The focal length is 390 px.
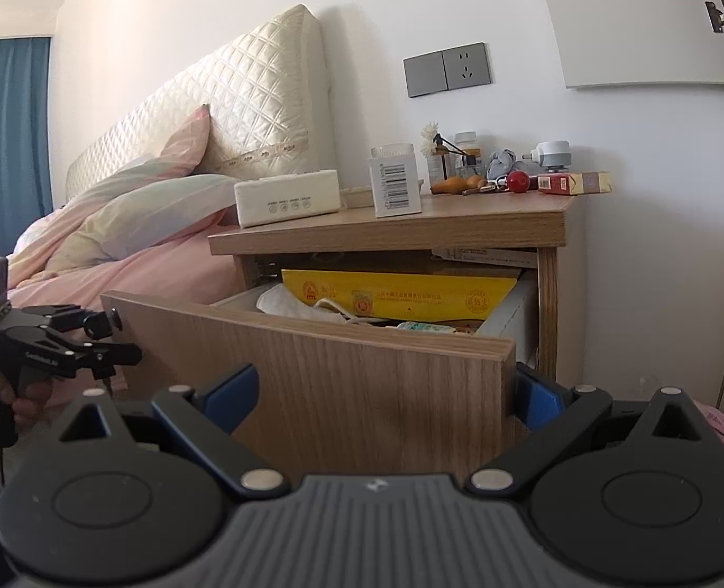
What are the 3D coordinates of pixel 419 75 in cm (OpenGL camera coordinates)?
(11.3, 44.0, -70.4)

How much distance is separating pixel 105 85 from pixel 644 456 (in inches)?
83.90

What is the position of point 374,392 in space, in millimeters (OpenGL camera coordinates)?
(4, -35, -135)

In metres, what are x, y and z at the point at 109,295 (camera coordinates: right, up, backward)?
(-0.239, -0.005, -0.318)

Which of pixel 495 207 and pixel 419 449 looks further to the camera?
pixel 495 207

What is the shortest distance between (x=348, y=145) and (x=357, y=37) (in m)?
0.258

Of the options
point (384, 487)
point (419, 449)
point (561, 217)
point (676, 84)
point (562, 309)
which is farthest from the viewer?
point (676, 84)

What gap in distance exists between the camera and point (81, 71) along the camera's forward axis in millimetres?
1562

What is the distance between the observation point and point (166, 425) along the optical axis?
78mm

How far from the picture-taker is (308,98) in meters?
0.755

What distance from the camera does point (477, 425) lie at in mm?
118

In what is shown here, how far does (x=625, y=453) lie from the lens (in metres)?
0.057

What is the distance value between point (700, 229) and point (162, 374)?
80.4cm

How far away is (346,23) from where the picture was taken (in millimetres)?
745

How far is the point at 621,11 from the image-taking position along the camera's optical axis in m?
0.431

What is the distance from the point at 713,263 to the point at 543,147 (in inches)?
15.47

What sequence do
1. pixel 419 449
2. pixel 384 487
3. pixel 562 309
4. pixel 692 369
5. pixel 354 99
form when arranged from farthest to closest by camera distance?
pixel 354 99
pixel 692 369
pixel 562 309
pixel 419 449
pixel 384 487

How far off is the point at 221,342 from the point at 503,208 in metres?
0.225

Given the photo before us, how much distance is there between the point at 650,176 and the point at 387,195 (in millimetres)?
534

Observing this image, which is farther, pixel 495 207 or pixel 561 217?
pixel 495 207

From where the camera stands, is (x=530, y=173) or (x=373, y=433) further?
(x=530, y=173)

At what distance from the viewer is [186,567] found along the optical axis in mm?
38

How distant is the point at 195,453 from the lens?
67 mm
